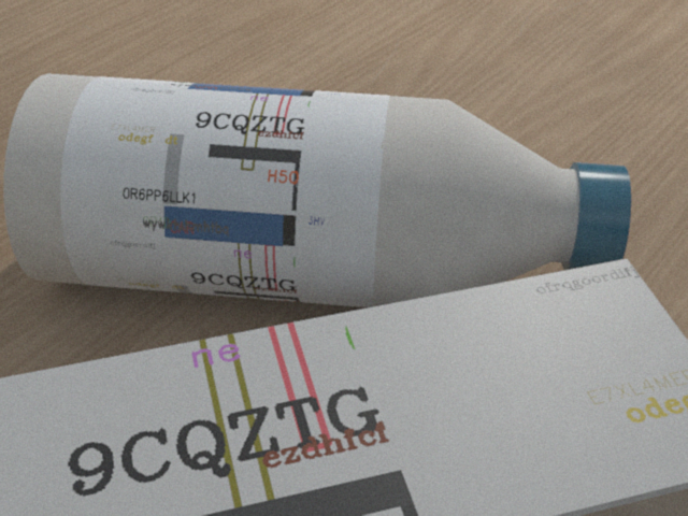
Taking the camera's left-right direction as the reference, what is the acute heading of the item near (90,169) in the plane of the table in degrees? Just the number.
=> 6
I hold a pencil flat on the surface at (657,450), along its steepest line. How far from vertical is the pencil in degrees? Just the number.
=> 90
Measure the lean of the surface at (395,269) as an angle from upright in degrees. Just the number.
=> 5
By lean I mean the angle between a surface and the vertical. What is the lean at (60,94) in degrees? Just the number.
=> 89
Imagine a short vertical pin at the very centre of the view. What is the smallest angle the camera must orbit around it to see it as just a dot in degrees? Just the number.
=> 47
